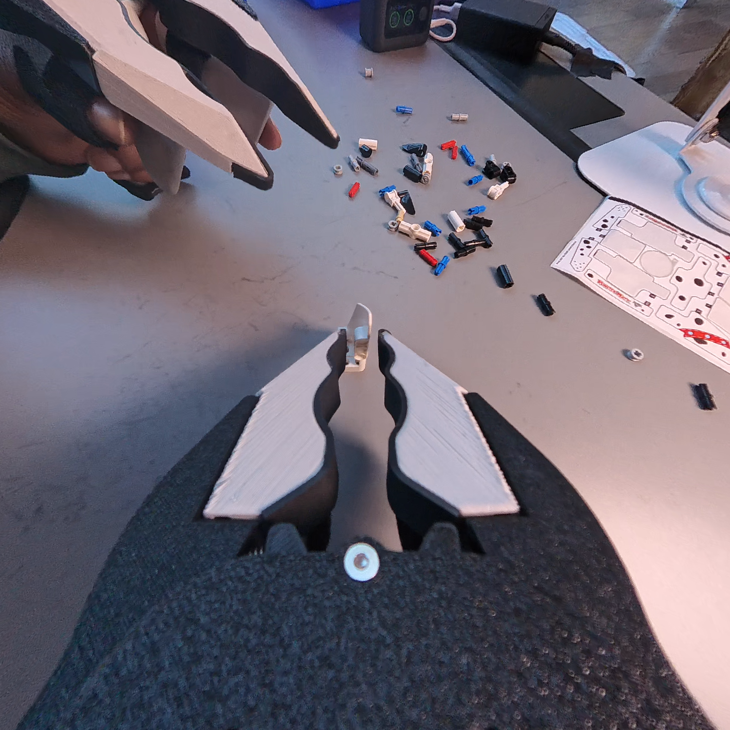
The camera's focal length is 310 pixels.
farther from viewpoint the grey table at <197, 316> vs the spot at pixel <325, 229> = spot at pixel <325, 229>
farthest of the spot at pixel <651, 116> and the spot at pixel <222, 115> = spot at pixel <651, 116>
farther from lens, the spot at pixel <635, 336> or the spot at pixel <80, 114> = spot at pixel <635, 336>
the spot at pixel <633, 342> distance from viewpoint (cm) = 20.3
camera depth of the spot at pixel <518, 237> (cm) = 23.9
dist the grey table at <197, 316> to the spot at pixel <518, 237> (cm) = 24.0
